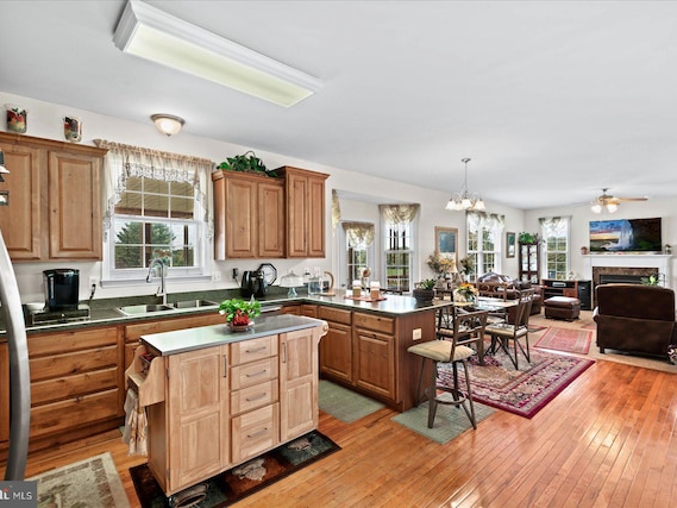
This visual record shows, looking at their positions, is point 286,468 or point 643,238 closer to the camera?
point 286,468

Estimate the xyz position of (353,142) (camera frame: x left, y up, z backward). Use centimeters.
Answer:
(-18, 130, -406)

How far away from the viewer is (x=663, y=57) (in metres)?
2.30

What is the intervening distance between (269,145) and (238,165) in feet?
1.56

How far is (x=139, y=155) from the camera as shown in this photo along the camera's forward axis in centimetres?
347

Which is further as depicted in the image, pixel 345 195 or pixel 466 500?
pixel 345 195

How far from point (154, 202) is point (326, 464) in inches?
122

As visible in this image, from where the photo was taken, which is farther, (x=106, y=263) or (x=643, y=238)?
(x=643, y=238)

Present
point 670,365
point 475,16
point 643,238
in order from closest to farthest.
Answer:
point 475,16 < point 670,365 < point 643,238

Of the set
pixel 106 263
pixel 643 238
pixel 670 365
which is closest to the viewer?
pixel 106 263

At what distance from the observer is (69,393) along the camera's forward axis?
8.49 feet

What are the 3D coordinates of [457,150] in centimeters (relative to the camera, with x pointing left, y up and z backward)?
(-149, 130, -438)

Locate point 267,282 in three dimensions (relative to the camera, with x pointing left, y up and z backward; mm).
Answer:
(908, -360, -4414)

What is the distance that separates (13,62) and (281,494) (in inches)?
131

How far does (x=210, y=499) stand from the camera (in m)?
2.02

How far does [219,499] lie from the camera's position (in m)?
2.03

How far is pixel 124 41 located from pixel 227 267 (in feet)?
8.26

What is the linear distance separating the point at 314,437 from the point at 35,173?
3.00 m

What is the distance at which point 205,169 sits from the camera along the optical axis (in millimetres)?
3916

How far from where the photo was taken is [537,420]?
2975 millimetres

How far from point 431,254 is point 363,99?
4469mm

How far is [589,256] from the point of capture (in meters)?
8.89

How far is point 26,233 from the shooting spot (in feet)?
8.82
